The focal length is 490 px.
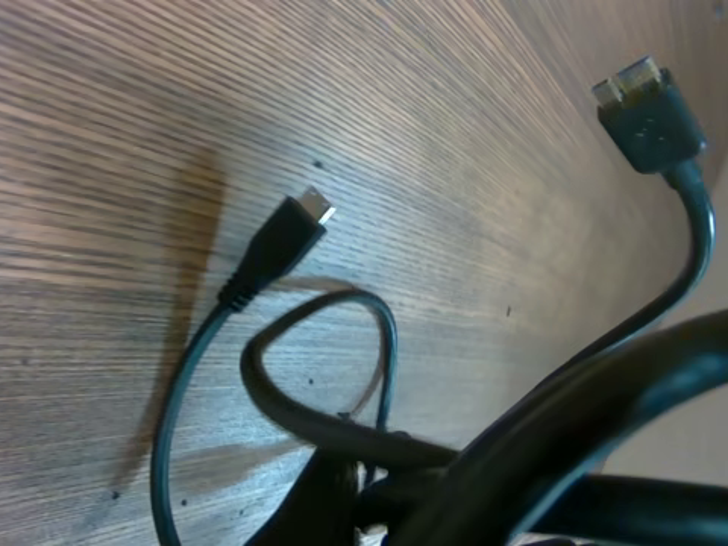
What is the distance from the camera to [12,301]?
120 millimetres

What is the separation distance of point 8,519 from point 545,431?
14.9cm

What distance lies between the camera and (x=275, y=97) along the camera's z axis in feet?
0.51

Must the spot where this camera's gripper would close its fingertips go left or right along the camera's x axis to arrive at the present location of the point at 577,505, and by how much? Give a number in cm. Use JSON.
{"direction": "right", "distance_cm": 2.6}

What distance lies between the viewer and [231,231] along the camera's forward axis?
15.8 centimetres

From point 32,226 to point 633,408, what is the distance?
0.13 m

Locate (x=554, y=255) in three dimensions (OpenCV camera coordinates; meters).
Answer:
(0.138, -0.013, 0.353)

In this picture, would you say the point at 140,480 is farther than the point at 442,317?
No

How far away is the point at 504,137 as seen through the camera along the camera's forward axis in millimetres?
256

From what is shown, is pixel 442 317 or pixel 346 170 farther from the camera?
pixel 442 317

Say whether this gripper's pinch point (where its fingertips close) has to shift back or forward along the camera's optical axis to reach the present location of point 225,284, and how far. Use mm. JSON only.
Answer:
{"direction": "forward", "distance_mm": 67}

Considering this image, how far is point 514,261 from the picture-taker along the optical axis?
31.1 cm

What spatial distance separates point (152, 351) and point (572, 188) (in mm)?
296

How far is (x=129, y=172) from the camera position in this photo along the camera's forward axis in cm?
13.0

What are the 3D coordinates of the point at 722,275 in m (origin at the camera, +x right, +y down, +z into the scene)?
(0.535, 0.003, 0.712)

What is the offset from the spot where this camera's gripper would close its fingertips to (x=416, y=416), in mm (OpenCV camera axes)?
(29, 48, 186)

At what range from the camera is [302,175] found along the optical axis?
0.17m

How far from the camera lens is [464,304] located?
0.28 metres

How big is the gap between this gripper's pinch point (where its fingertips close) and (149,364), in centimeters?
8.8

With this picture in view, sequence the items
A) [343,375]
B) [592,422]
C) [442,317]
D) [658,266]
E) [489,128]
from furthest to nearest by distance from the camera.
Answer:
[658,266] → [442,317] → [489,128] → [343,375] → [592,422]

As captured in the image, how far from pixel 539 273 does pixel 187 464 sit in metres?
0.26

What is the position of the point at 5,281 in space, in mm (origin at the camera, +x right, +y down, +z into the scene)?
(-85, 2, 118)

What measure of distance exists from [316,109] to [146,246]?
0.233ft

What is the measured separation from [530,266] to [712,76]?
38.0 cm

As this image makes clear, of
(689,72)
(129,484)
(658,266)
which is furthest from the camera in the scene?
(658,266)

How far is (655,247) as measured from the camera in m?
0.57

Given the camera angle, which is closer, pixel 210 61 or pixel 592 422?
pixel 592 422
